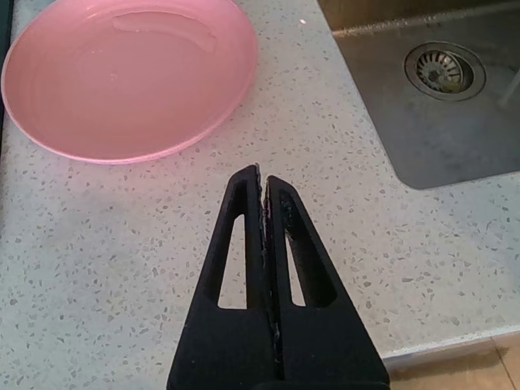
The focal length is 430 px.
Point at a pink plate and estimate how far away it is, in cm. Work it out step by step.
Location: (129, 68)
Opposite edges: (2, 95), (257, 44)
Span in the image = √((257 − 2)² + (95 − 44)²) = 260 px
Physical span ≈ 20.2 cm
Distance from the camera = focal length × physical span ÷ span in the image = 430 × 20.2 ÷ 260 = 33.4 cm
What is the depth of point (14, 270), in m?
0.284
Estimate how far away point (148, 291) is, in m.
0.272
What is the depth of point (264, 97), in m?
0.335
